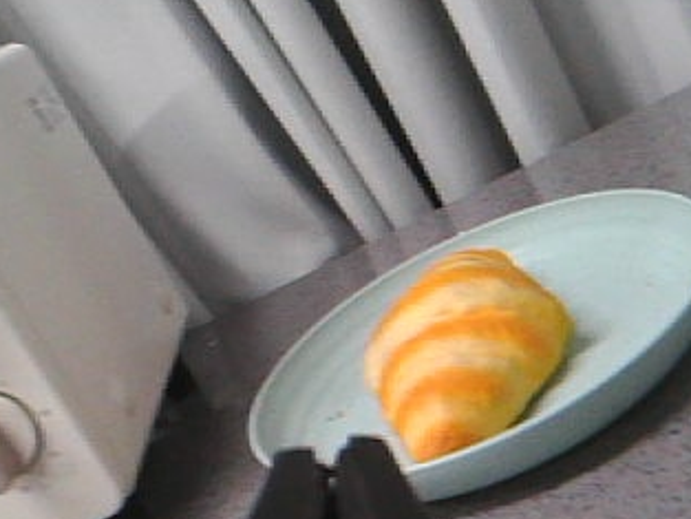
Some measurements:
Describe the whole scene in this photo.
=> A golden-brown, croissant-like pastry sits on a pale blue-green plate, with dark gripper tips showing at the bottom edge. A whitish, box-like object with a round part on its front stands at the left. Light grey curtain-like folds hang behind, and the whole view is tilted.
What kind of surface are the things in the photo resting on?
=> They are resting on a grey, speckled surface that looks like a countertop or tabletop.
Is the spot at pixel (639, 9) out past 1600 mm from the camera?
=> Nope.
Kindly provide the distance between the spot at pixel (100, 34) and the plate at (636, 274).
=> Around 377 mm.
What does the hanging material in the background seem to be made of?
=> It seems to be made of fabric, hanging in folds.
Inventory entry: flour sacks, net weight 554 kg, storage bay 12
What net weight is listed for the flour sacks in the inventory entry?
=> The listed net weight is 554 kg.
